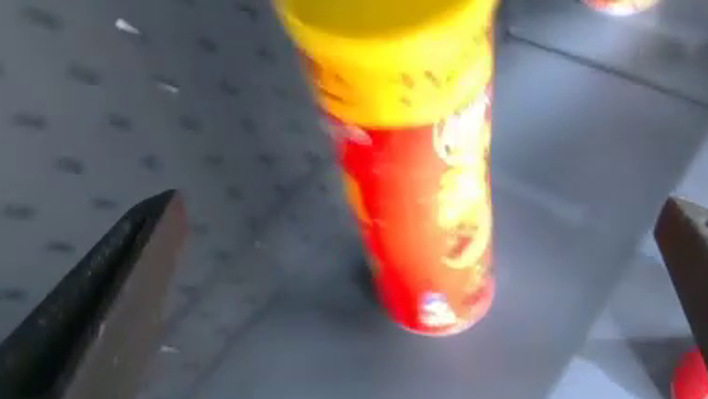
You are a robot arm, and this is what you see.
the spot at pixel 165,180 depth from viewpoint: 27.1 centimeters.
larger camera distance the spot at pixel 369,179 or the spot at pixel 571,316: The spot at pixel 571,316.
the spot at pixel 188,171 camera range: 28.0 centimeters.
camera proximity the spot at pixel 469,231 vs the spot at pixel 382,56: The spot at pixel 382,56.
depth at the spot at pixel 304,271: 37.6 centimeters.
